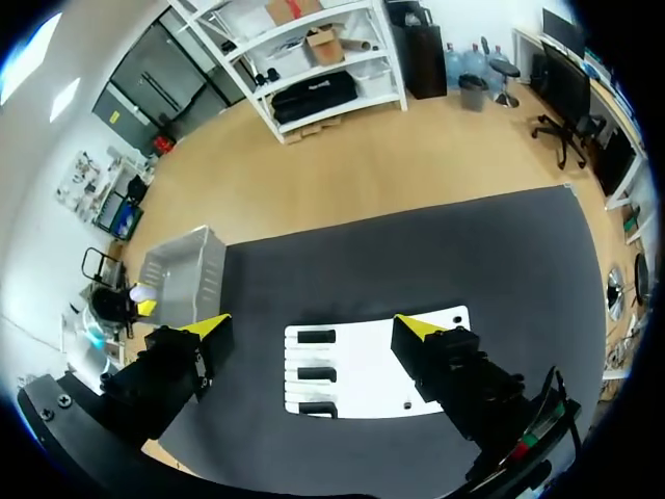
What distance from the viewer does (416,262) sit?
1.083 ft

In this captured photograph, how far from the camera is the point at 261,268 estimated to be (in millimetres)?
443

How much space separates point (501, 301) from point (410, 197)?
41.32 inches

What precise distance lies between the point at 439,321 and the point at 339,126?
5.934ft

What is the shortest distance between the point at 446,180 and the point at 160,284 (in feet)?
4.92

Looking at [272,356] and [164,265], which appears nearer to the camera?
[272,356]

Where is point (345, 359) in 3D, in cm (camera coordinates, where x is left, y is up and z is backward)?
(-4.0, -17.9, -30.3)

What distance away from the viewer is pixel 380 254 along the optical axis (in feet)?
1.18

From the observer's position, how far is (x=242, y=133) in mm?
2325

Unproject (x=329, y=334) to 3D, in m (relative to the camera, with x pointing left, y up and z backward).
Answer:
(-0.015, -0.139, -0.312)

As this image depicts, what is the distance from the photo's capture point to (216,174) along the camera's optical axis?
214.1 cm

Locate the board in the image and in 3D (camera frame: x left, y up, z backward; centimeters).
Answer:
[364, 377], at (-6.6, -20.3, -28.0)

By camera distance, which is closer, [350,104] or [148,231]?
[350,104]

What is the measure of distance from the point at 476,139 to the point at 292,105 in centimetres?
149.3

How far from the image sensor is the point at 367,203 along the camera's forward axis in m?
1.29

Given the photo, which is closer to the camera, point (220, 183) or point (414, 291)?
point (414, 291)

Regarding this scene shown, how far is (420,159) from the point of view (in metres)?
1.27

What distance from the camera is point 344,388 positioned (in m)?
0.28

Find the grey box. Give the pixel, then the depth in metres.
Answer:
(188,274), 0.542 metres
